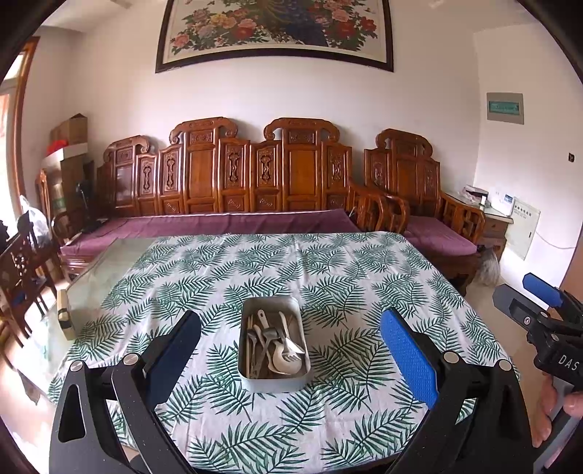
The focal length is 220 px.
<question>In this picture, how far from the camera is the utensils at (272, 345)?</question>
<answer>About 420 mm</answer>
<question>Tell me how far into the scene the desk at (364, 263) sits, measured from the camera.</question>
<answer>About 728 mm</answer>
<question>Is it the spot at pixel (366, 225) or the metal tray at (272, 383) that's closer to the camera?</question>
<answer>The metal tray at (272, 383)</answer>
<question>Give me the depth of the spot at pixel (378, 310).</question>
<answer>About 528 mm</answer>
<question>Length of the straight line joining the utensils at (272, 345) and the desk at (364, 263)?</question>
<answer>About 445 mm</answer>
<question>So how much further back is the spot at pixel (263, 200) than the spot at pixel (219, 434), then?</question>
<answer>About 1244 mm</answer>
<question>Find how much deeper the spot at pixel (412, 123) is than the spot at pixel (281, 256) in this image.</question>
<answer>About 632 mm</answer>
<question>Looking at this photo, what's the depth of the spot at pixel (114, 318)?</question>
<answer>About 439 mm</answer>
